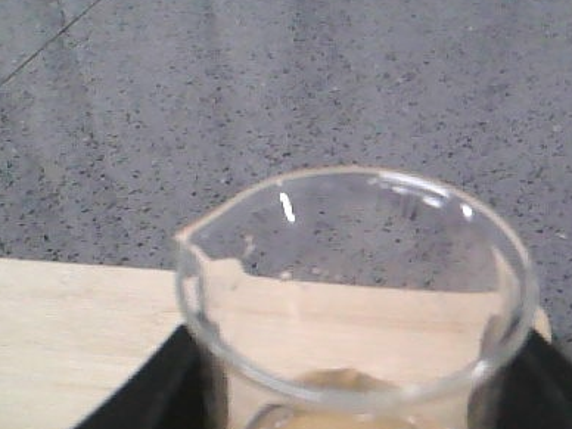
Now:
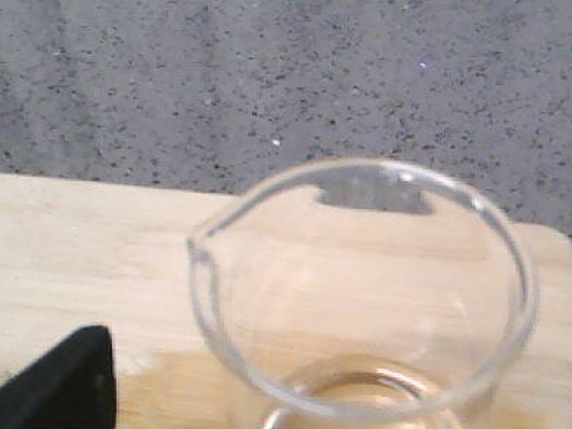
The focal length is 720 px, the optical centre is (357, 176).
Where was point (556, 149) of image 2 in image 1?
[535, 217]
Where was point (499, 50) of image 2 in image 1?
[484, 121]
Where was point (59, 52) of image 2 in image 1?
[88, 137]
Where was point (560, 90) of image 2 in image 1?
[540, 159]
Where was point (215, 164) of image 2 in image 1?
hidden
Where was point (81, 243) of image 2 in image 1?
[117, 325]
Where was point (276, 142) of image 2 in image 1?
hidden
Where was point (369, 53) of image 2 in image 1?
[366, 128]
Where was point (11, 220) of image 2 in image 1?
[55, 305]
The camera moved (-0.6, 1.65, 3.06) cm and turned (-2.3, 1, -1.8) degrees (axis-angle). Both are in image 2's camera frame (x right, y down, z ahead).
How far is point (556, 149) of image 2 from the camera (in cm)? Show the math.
In image 1: (535, 217)
Lens distortion: small
Without the rotation = (535, 217) rotated by (2.3, -1, 1.8) degrees = (521, 193)
Shift in y = 193 − 149 = 44 px
Pixels from centre = 193 − 176 = 17 px
Depth = (focal length × move down − pixels from centre × move ahead) ÷ shift = (720 × 1.65 − 17 × 3.06) ÷ 44 = (1188 − 52.02) ÷ 44 = 1135.98 ÷ 44 = 25.8 cm
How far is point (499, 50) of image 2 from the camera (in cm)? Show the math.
In image 1: (484, 121)
Lens distortion: small
Without the rotation = (484, 121) rotated by (2.3, -1, 1.8) degrees = (474, 96)
Shift in y = 96 − 50 = 46 px
Pixels from centre = 96 − 176 = -80 px
Depth = (focal length × move down − pixels from centre × move ahead) ÷ shift = (720 × 1.65 − (-80) × 3.06) ÷ 46 = (1188 − (-244.8)) ÷ 46 = 1432.8 ÷ 46 = 31.1 cm
